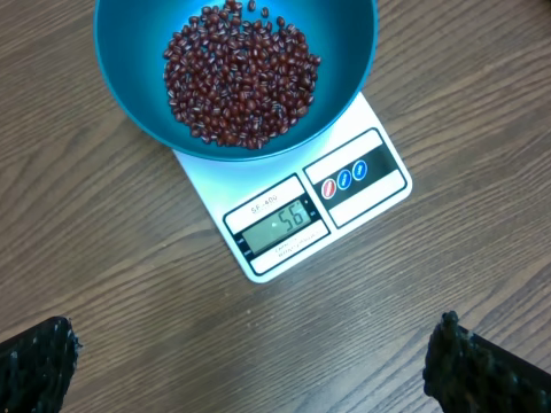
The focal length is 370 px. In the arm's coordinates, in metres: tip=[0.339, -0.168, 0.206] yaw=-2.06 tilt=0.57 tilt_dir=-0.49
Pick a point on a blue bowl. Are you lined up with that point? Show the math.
Blue bowl: pixel (137, 24)
Spot straight below the gripper: (256, 280)
Offset right in the image ≈ -0.082 m
Offset up in the image ≈ 0.174 m
Image right, in the arm's axes = (cos(yaw), sin(yaw)) = (cos(-2.06), sin(-2.06)) = (-0.470, -0.883)
Image up, in the arm's axes = (-sin(yaw), cos(yaw)) = (0.883, -0.470)
Move = offset right · image right + offset up · image up = -0.082 · (-0.470, -0.883) + 0.174 · (0.883, -0.470) = (0.192, -0.009) m
New position = tip + move = (0.339, -0.168) + (0.192, -0.009) = (0.531, -0.177) m
Length of the move = √(0.192² + (-0.009)²) = 0.192 m
Lined up (within 0.02 m)? 0.192 ≥ 0.02, so no
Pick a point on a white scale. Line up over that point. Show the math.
White scale: pixel (290, 200)
Spot straight below the gripper: (256, 280)
Offset right in the image ≈ 0.026 m
Offset up in the image ≈ 0.062 m
Image right, in the arm's axes = (cos(yaw), sin(yaw)) = (cos(-2.06), sin(-2.06)) = (-0.470, -0.883)
Image up, in the arm's axes = (-sin(yaw), cos(yaw)) = (0.883, -0.470)
Move = offset right · image right + offset up · image up = 0.026 · (-0.470, -0.883) + 0.062 · (0.883, -0.470) = (0.043, -0.052) m
New position = tip + move = (0.339, -0.168) + (0.043, -0.052) = (0.382, -0.220) m
Length of the move = √(0.043² + (-0.052)²) = 0.067 m
Lined up before moving (within 0.02 m)? 0.067 ≥ 0.02, so no
